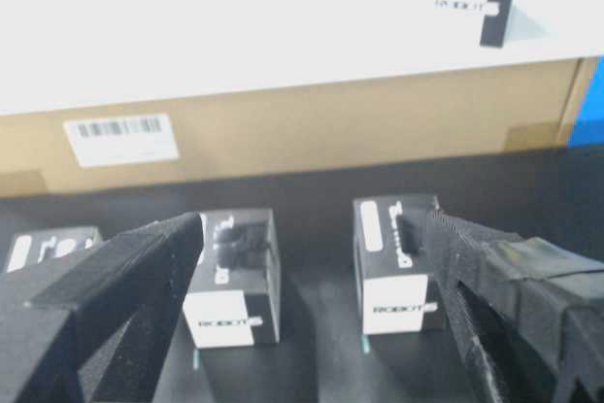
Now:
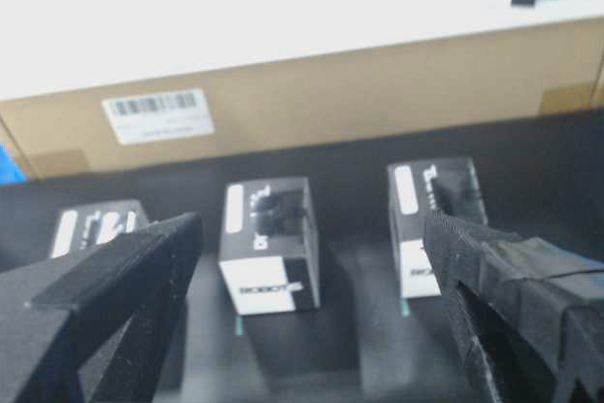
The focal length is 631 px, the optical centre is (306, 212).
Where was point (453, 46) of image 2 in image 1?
[421, 82]
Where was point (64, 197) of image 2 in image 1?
[19, 220]
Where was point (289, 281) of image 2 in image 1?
[250, 315]
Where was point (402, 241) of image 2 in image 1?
[366, 279]
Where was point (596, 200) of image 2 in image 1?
[558, 240]
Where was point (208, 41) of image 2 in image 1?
[175, 67]
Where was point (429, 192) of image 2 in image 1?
[394, 229]
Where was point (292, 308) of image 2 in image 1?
[252, 342]
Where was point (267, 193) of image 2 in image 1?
[230, 225]
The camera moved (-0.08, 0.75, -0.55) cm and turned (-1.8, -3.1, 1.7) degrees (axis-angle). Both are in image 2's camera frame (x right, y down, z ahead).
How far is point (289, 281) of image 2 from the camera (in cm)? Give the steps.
In image 1: (250, 315)
Lens distortion: small
Corrected for the turn = (250, 315) rotated by (1.8, 3.1, -1.7) degrees = (287, 296)
Shift in y = 296 - 281 = 15 px
Pixels from centre = 296 - 212 = 84 px
Depth = (focal length × move down - pixels from centre × move ahead) / shift = (631 × 0.75 - 84 × (-0.55)) / 15 = (473.25 - (-46.2)) / 15 = 519.45 / 15 = 34.6 cm
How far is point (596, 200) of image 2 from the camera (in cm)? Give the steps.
In image 1: (558, 240)
Lens distortion: small
Corrected for the turn = (558, 240) rotated by (1.8, 3.1, -1.7) degrees = (599, 212)
Shift in y = 212 - 200 = 12 px
Pixels from centre = 212 - 212 = 0 px
Depth = (focal length × move down - pixels from centre × move ahead) / shift = (631 × 0.75 - 0 × (-0.55)) / 12 = (473.25 - 0) / 12 = 473.25 / 12 = 39.4 cm
